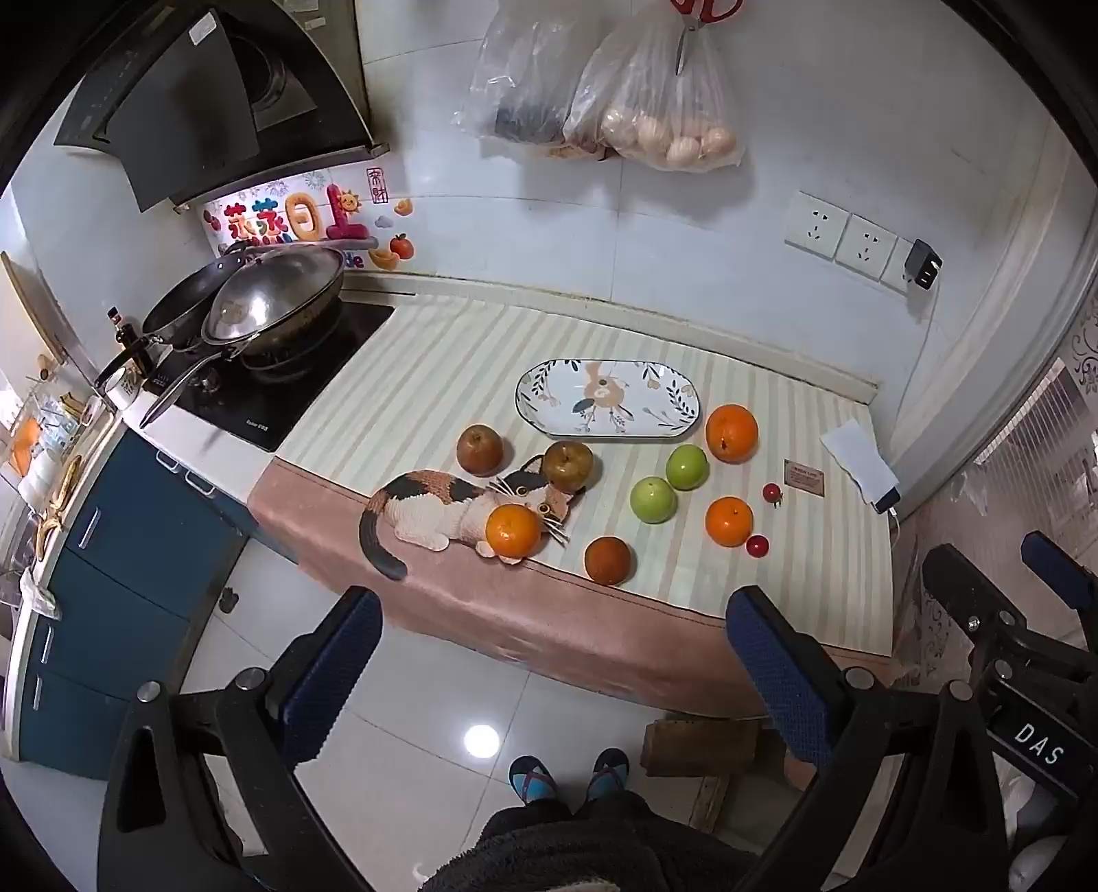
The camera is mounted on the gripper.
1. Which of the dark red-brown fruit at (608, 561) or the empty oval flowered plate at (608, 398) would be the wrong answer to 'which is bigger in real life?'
The dark red-brown fruit
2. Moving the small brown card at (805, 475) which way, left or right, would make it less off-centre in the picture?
Left
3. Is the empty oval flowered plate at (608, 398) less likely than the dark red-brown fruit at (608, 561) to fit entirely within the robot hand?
Yes
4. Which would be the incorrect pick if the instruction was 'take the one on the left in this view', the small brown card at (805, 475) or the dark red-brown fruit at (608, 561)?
The small brown card
